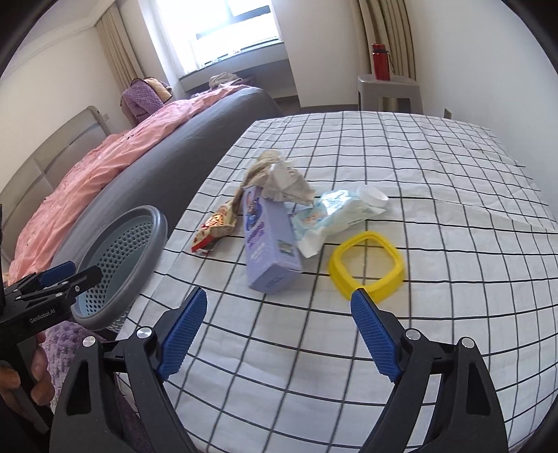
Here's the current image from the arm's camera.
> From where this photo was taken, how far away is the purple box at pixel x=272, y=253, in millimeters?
179 millimeters.
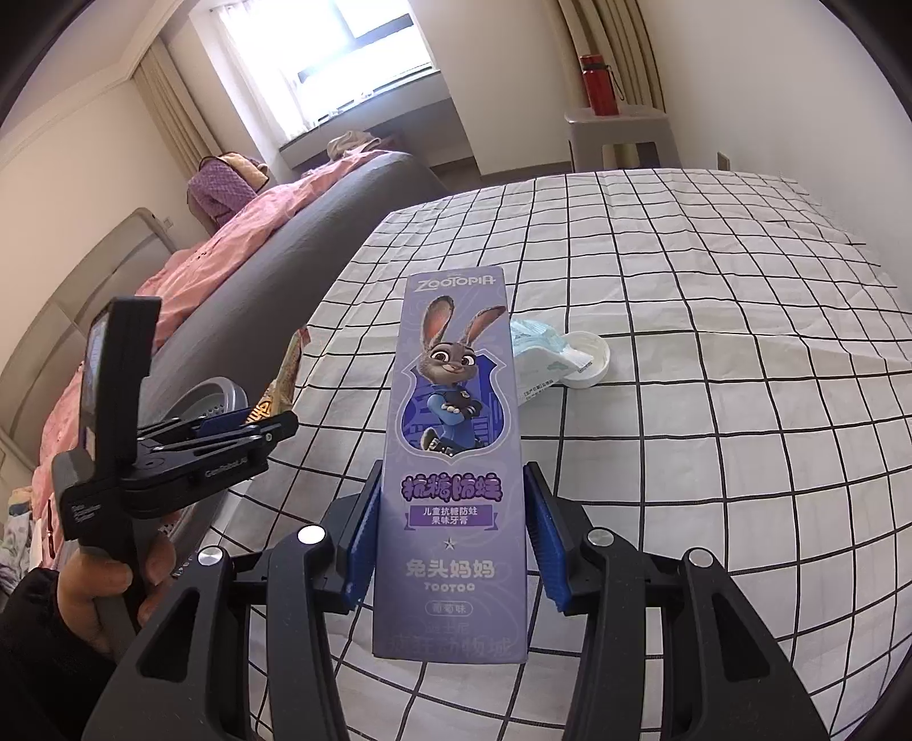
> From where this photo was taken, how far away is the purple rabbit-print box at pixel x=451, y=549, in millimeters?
89 millimeters.
